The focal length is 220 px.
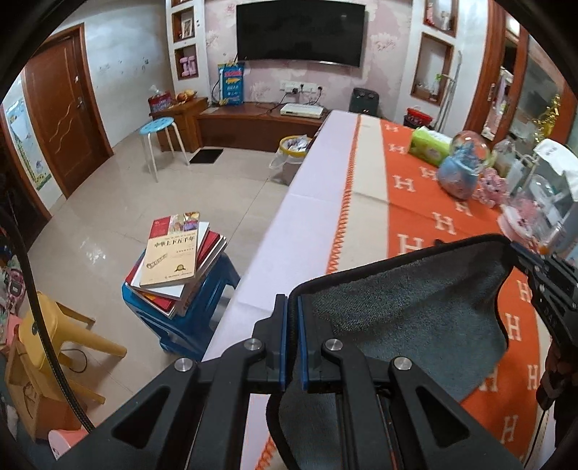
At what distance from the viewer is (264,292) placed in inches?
9.86

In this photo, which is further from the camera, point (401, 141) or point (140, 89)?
point (140, 89)

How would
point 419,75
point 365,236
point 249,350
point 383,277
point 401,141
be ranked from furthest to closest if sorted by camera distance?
point 419,75 > point 401,141 > point 365,236 > point 383,277 > point 249,350

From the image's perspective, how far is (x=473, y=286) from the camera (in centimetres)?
18.6

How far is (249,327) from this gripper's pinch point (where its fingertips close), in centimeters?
11.5

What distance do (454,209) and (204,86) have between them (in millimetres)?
2392

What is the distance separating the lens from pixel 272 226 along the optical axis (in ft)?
1.041

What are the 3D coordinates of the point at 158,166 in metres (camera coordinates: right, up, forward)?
(-1.258, 0.760, 1.818)

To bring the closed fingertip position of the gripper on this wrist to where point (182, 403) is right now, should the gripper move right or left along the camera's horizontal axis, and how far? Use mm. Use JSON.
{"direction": "left", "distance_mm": 30}

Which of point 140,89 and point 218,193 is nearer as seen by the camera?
point 218,193

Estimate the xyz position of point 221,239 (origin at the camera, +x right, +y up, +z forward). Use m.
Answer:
(-0.175, 0.013, 0.583)

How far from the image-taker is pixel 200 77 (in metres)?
1.665

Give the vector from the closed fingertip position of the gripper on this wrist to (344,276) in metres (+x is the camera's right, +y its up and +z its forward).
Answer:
(0.037, 0.014, 0.011)

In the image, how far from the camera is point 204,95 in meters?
1.820

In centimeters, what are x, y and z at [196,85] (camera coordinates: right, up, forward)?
(-93.6, 164.9, 173.4)

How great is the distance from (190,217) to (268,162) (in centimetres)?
138.7

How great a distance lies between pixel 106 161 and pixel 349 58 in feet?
9.744

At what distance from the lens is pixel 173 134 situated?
1775 mm

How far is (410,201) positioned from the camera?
1.195 feet

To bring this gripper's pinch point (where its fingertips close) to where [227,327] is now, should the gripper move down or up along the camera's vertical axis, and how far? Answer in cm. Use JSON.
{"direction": "down", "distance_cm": 5.5}

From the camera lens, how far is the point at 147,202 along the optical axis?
149.5cm

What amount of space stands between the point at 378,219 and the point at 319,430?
299 millimetres

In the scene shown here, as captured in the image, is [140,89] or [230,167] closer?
[230,167]

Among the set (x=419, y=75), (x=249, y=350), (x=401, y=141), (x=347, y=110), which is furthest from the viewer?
(x=347, y=110)

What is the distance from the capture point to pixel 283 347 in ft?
0.245

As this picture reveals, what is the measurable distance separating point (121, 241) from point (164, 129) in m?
1.254

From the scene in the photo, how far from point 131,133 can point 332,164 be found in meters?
3.438
